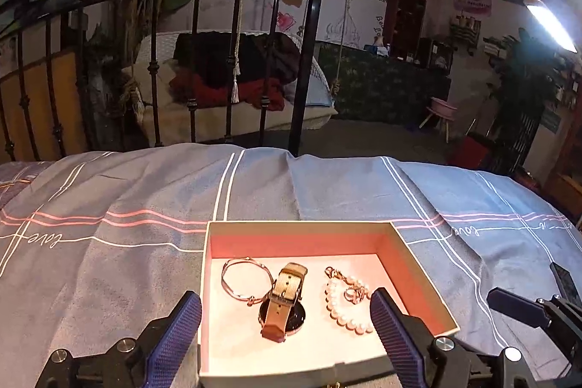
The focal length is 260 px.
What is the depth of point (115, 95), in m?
1.551
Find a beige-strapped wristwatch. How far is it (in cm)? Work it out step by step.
Position in the image: (286, 293)
Edges: (268, 295), (294, 305)
Span in pixels = sqrt((294 - 268)**2 + (305 - 295)**2) = 28 px
Real span ~ 2.0 cm
Depth = focal length * real span / span in pixels = 260 * 2.0 / 28 = 18.6 cm
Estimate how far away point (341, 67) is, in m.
2.022
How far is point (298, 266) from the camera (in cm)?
20.2
